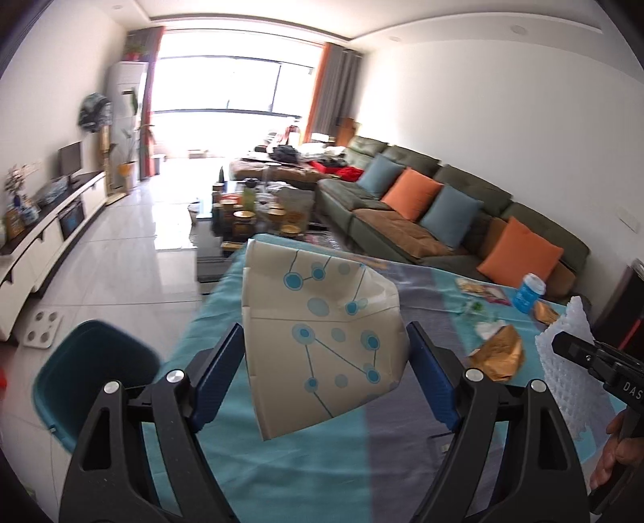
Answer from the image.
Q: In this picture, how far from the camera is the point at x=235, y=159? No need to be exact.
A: 8 feet
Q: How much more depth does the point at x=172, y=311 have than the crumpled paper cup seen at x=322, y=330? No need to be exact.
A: 3 feet
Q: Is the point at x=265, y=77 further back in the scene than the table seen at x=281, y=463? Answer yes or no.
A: yes
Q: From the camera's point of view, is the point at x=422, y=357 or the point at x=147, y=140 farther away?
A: the point at x=147, y=140
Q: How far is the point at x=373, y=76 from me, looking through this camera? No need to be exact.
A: 9 feet
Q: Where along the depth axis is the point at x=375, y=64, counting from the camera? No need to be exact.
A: 9 feet
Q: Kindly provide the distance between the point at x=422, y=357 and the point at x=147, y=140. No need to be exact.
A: 13 feet
